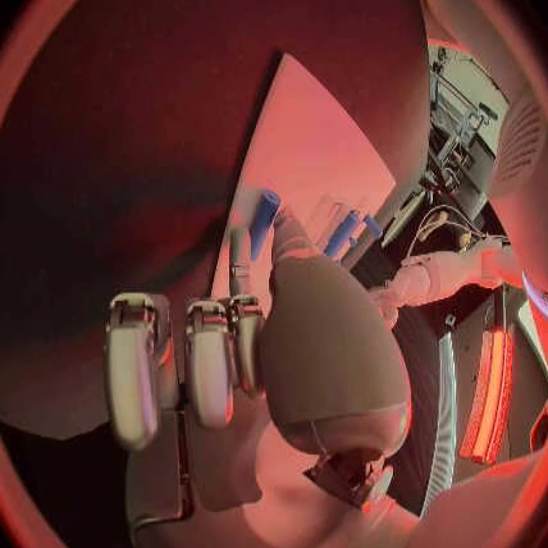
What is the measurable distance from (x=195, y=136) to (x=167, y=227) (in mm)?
48

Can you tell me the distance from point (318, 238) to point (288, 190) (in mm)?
87

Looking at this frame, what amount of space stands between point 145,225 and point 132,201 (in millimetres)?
16

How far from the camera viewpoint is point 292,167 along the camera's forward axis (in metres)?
0.123

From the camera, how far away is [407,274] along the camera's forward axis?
39.5 centimetres

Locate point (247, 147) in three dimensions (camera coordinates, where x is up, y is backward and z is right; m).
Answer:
(0.062, -0.094, -0.016)

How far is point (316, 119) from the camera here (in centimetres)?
10.4

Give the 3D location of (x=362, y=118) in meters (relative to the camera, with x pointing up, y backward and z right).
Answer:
(0.119, -0.127, 0.085)

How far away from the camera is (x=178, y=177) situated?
0.079 meters

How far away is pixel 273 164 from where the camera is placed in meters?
0.112

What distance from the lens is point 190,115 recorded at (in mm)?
62

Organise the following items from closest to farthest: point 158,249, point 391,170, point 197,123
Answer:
point 197,123 → point 158,249 → point 391,170

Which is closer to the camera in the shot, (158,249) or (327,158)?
(158,249)

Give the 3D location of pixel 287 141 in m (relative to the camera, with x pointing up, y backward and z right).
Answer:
(0.072, -0.104, 0.009)

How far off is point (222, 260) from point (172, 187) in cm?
7.4

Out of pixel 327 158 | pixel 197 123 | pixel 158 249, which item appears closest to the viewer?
pixel 197 123

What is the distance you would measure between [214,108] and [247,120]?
0.070 ft

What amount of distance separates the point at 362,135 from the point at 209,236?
0.169m

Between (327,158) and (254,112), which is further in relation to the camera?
(327,158)

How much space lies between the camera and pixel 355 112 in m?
0.116

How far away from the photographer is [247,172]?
10.4cm

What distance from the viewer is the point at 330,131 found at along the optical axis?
0.387ft

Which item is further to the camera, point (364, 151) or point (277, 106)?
point (364, 151)
